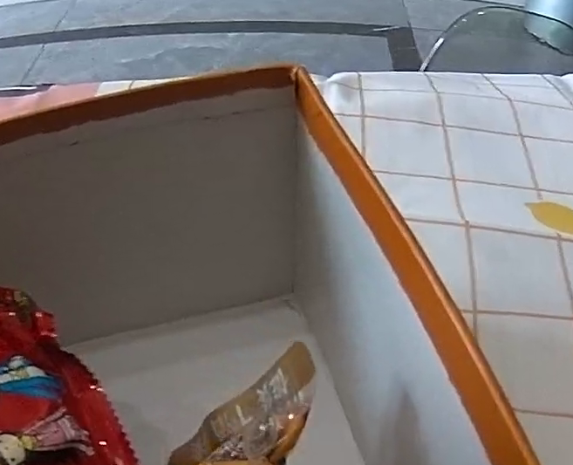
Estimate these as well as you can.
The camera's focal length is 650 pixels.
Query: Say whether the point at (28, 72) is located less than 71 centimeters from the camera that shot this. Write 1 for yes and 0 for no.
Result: 0
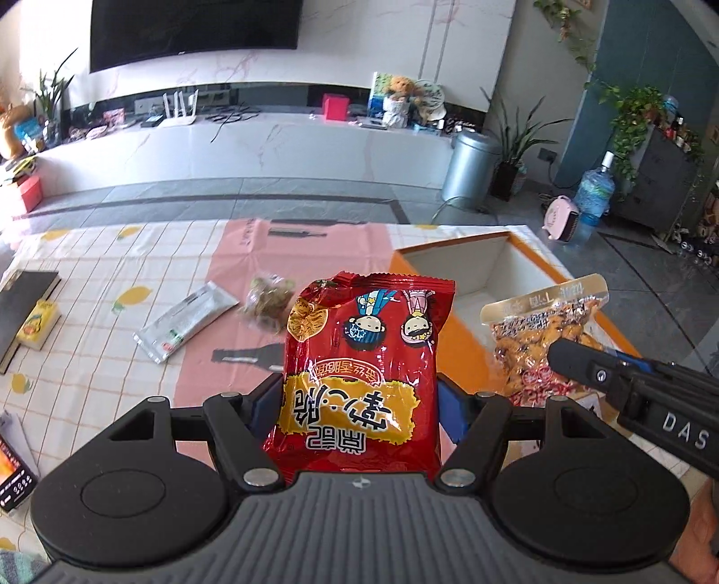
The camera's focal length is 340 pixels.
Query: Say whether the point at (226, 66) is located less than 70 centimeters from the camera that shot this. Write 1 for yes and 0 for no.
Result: 0
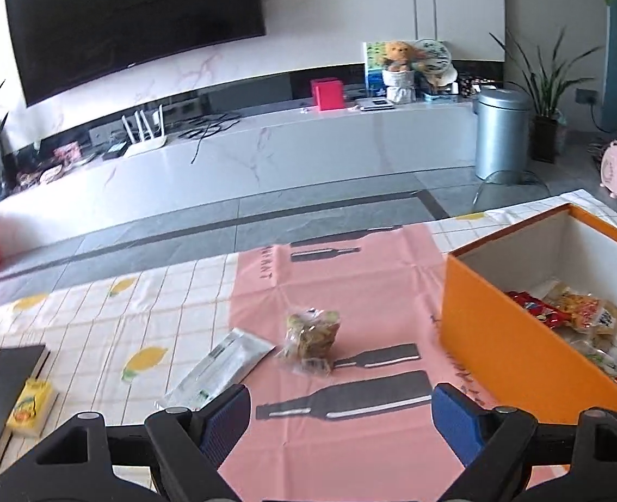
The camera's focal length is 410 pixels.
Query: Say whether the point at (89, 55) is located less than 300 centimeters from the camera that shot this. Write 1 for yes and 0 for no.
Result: 1
